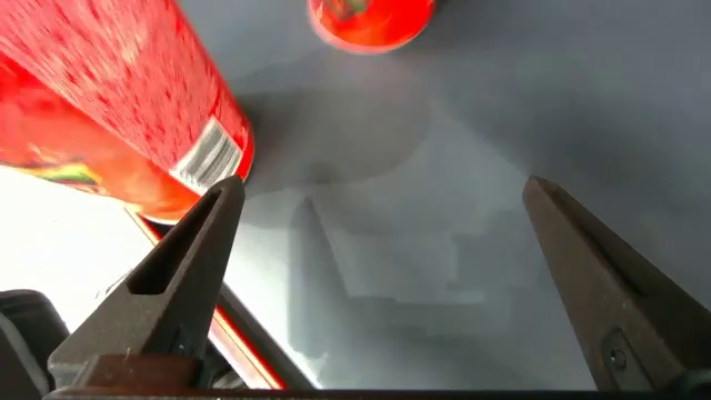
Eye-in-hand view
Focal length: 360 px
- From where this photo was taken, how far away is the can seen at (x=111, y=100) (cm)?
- 8.9 cm
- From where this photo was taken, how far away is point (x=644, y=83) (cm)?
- 17.7 cm
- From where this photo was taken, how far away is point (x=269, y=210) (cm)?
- 16.6 cm
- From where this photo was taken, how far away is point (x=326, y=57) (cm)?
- 18.6 cm
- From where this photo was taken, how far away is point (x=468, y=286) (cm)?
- 15.5 cm
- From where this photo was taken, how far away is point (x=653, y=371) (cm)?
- 6.7 cm
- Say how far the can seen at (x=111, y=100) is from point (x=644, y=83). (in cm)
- 22.3 cm
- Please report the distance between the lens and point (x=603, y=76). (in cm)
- 17.9 cm
